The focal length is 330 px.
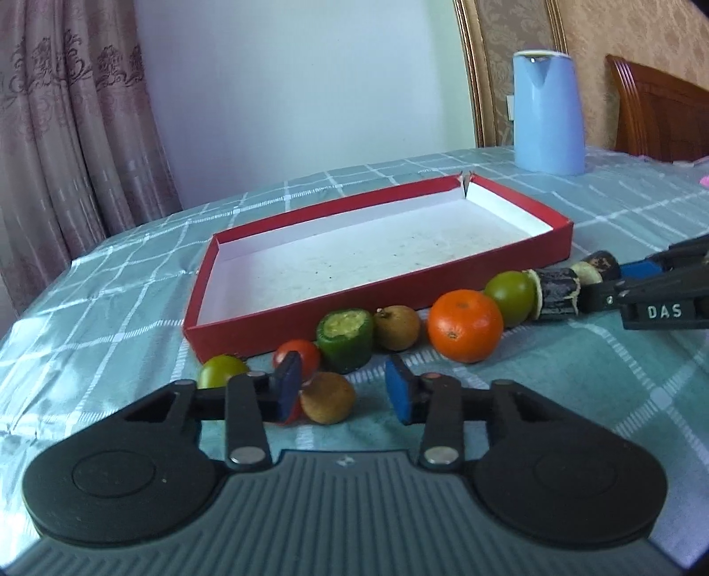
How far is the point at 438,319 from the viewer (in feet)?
0.583

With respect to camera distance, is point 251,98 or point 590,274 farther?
point 251,98

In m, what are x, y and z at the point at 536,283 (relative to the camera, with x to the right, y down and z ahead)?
(0.120, 0.002, 0.183)

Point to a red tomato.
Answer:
(305, 353)

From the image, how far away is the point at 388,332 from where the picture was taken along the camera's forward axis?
7.43 inches

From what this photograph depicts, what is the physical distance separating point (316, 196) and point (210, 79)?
0.943m

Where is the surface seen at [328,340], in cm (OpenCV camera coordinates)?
(-0.9, 3.2, 17.9)

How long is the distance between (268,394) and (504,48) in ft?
4.002

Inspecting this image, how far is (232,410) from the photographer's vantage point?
7.8 cm

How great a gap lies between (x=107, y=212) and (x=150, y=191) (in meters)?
0.288

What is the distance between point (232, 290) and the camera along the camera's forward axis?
29.9 cm

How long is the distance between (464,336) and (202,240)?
0.402 metres

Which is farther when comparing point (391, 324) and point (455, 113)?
point (455, 113)

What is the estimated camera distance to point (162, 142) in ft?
3.818

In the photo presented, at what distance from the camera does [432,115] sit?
106.1cm

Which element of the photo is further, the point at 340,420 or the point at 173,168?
the point at 173,168

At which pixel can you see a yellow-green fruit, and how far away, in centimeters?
(220, 370), 16.4 centimeters

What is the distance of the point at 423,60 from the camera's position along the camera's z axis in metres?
0.957

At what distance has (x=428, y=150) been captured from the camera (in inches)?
44.51
